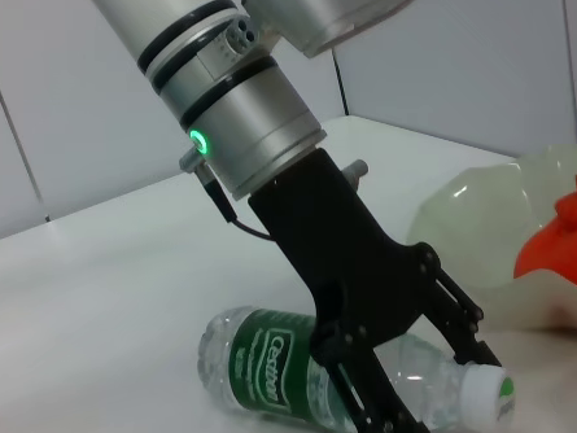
Prompt: Of the bottle seen at (285, 371) and the spot at pixel (73, 399), which one is farther from the camera?
Response: the spot at pixel (73, 399)

Prompt: Would you say the spot at pixel (160, 46) sits under 200 millimeters away from the camera? Write 1 for yes and 0 for no.
Response: 0

Prompt: Which is further off, the spot at pixel (143, 280) or the spot at pixel (397, 428)?
Response: the spot at pixel (143, 280)

Prompt: What's the camera depth reading for the spot at pixel (16, 213)? Measure in millimeters.
Response: around 905 millimeters

Prompt: Need depth of the spot at pixel (62, 322) from the camera. Measure in millimeters.
Response: around 648 millimeters

Prompt: distance the bottle seen at (285, 371) and the spot at pixel (73, 399)
Measure in millimeters.
Response: around 190 millimeters

Prompt: I want to know how far the spot at pixel (16, 213) is from the spot at pixel (397, 428). Measure in millimeters.
Response: around 675 millimeters

Prompt: Estimate how far from the lens the spot at pixel (182, 340) is. Measure in millimeters.
Response: around 575 millimeters

